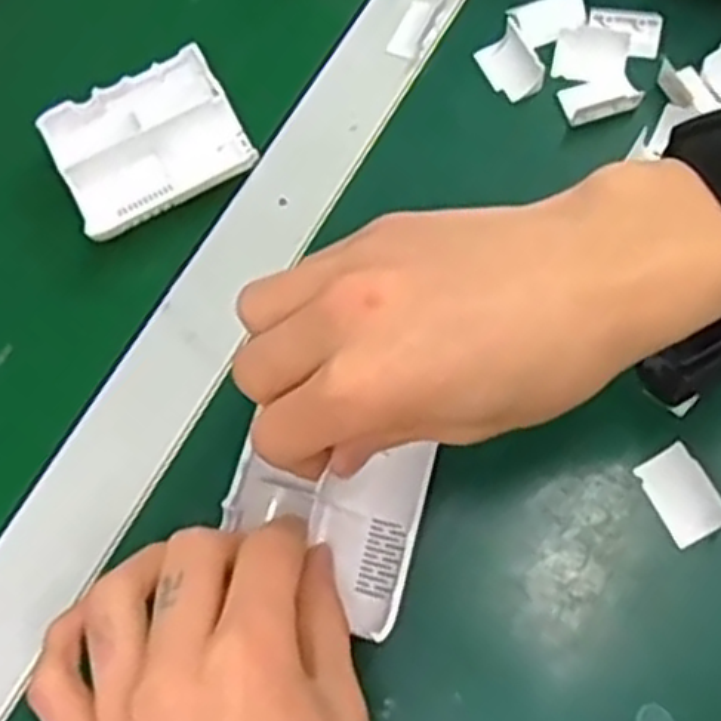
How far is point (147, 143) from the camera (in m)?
0.427
